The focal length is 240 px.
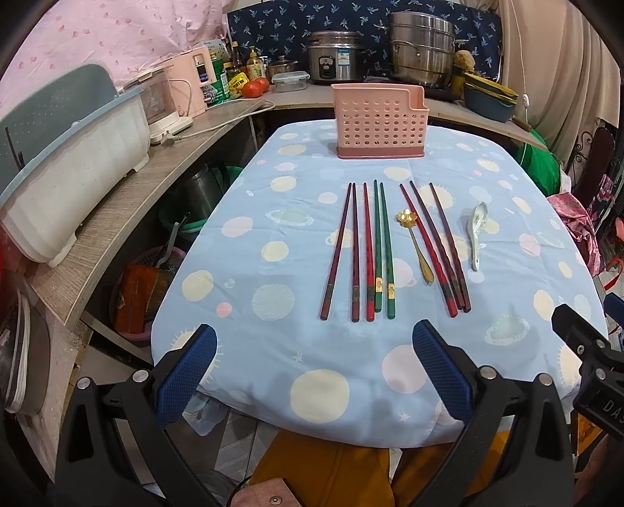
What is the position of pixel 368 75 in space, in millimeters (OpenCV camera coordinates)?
(303, -957, 1011)

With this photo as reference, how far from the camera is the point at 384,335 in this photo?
0.711 feet

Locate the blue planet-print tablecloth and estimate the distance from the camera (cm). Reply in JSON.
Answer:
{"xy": [312, 371], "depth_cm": 20.1}

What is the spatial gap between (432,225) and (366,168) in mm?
176

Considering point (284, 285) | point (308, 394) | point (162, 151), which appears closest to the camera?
point (308, 394)

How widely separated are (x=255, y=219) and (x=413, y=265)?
0.230 meters

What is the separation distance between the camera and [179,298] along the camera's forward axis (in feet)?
0.873

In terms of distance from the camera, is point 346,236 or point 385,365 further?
point 346,236

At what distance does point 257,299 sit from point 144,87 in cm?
65.5

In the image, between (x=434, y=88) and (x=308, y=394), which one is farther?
(x=434, y=88)

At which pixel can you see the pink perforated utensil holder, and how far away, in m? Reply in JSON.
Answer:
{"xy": [379, 121], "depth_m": 0.384}

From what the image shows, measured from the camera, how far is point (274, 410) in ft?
0.601

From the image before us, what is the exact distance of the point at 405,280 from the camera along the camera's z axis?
0.836ft

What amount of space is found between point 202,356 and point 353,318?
0.166 metres

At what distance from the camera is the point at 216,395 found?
200 mm

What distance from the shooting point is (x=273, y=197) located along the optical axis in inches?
14.91

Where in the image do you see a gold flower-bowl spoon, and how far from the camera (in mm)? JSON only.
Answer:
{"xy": [415, 244], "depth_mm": 288}

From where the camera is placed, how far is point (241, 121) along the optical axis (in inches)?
27.49

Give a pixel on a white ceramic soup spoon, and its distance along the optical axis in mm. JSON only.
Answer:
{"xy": [477, 219], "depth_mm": 295}

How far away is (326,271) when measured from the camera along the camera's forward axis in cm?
27.4

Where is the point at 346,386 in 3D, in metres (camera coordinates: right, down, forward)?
(0.030, 0.119, 0.189)
